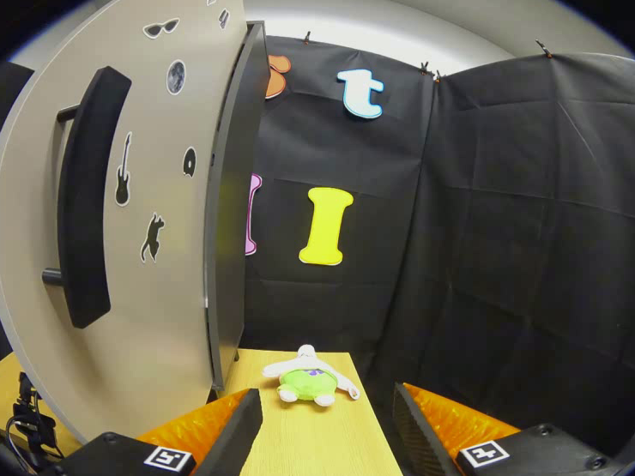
Along the viewing direction, how far away is the point at 420,132? Reply in plain English.
The point at 420,132 has a depth from the camera of 101.0 centimetres.
Would you say the point at 494,253 or the point at 173,138 is farther from the camera? Reply in plain English.
Between the point at 494,253 and the point at 173,138, the one lying at greater depth is the point at 494,253.
For this image, determine the depth of the point at 228,344. Reply in plain English.
The distance from the camera to the point at 228,344 is 51.6 centimetres.
Between the point at 450,150 and the point at 232,210, what's closest to the camera? Reply in plain English.
Of the point at 450,150 and the point at 232,210, the camera is closer to the point at 232,210.
